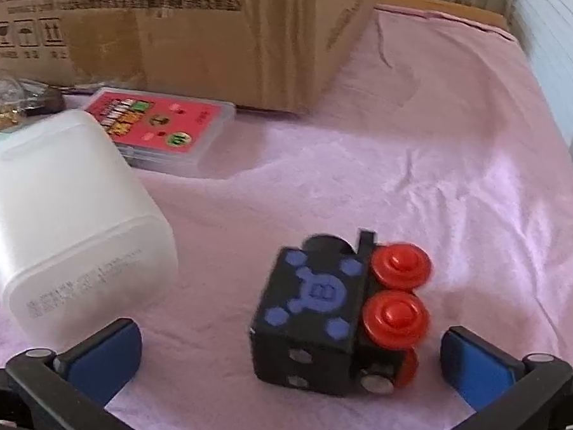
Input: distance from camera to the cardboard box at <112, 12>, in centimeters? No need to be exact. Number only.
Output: 23
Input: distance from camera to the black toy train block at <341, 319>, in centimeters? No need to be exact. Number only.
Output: 13
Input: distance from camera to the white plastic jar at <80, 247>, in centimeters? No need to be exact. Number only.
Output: 13
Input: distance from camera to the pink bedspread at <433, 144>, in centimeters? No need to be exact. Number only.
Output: 24
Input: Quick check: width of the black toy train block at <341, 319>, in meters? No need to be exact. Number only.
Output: 0.05
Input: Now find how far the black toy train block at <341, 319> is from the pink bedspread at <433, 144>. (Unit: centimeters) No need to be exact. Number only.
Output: 14
